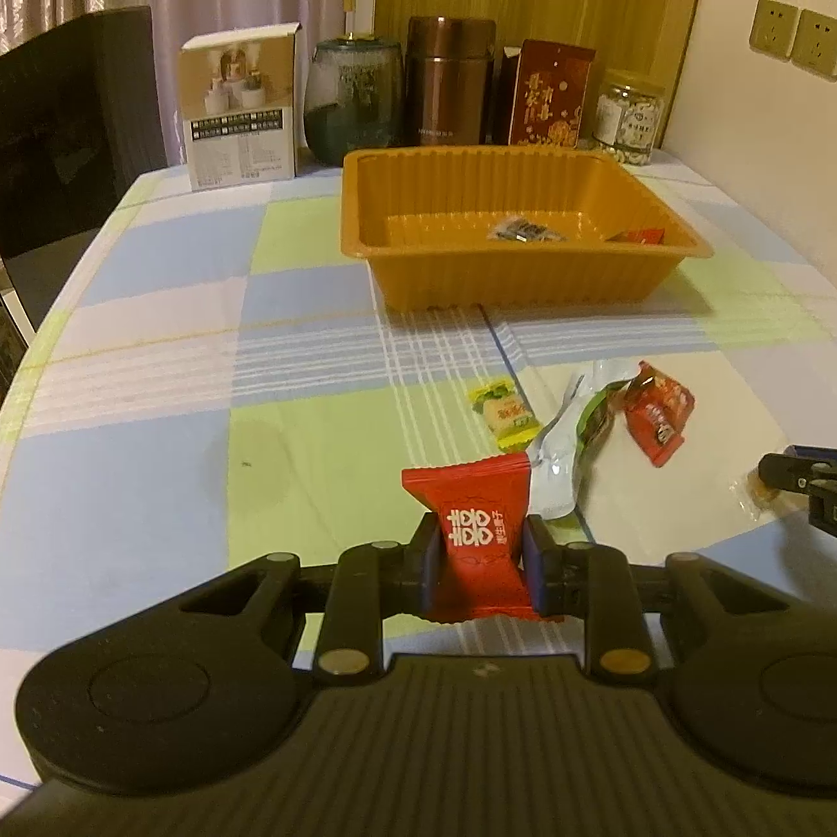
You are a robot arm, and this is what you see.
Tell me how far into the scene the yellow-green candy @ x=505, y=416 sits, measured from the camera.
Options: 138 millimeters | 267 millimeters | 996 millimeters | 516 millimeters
267 millimeters
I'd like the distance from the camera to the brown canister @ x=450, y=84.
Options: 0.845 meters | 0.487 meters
0.487 meters
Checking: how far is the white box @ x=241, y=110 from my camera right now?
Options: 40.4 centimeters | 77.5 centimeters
40.4 centimeters
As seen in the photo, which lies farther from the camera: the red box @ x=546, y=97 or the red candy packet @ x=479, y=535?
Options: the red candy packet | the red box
the red box
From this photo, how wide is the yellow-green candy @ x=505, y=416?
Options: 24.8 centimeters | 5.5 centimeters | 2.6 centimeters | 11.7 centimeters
2.6 centimeters
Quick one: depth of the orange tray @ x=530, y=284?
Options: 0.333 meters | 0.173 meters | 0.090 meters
0.333 meters
